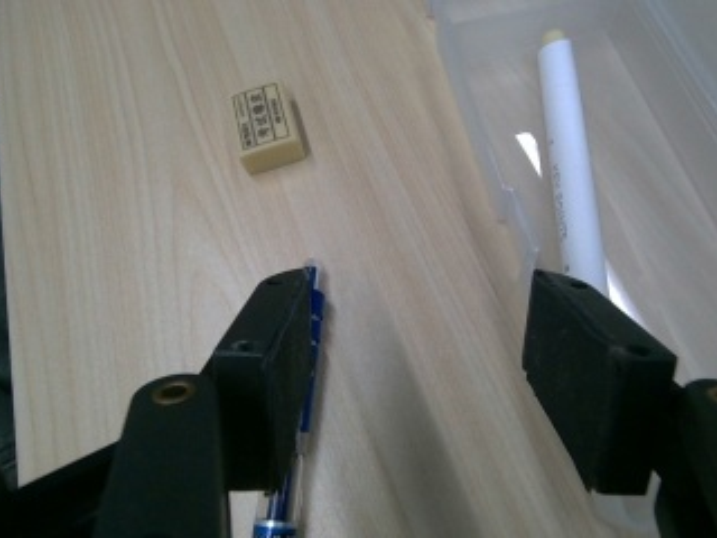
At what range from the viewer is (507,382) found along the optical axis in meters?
0.144

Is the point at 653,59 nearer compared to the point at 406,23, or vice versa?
the point at 653,59

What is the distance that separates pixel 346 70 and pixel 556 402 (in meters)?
0.162

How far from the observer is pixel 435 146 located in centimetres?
18.2

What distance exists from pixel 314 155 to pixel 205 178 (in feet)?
0.141

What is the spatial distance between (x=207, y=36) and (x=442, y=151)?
12.3 cm

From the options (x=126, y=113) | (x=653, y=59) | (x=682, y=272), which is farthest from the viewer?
(x=126, y=113)

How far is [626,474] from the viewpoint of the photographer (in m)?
0.074

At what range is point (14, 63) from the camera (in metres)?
0.228

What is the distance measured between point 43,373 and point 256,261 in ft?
0.258

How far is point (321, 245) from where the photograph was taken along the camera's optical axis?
0.170 meters

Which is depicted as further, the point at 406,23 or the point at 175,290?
the point at 406,23

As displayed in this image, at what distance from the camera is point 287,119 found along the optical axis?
7.03 inches

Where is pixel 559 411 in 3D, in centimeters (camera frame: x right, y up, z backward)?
(3.6, -2.6, -8.7)

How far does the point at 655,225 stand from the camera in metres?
0.158

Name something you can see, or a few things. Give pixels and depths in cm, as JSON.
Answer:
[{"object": "white pen", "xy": [567, 169], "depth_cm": 15.5}]

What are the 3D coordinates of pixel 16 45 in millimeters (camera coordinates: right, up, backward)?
(-162, 106, -233)

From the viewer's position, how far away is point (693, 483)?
61 millimetres
